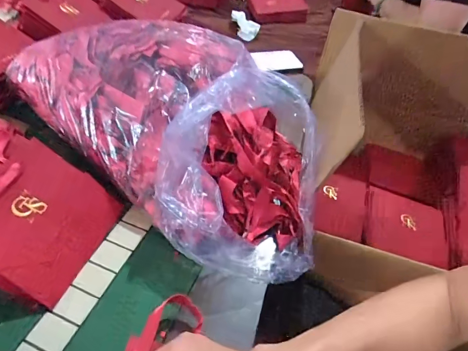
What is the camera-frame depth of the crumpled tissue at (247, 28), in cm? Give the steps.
Edge pixels: (230, 14), (257, 35)
True span parallel to the image plane ≈ 8.5 cm
Span in pixels = √((257 − 230)² + (35 − 14)²) = 34 px
Focal length ≈ 350 px
Distance = focal length × true span ÷ span in pixels = 350 × 8.5 ÷ 34 = 87.5 cm
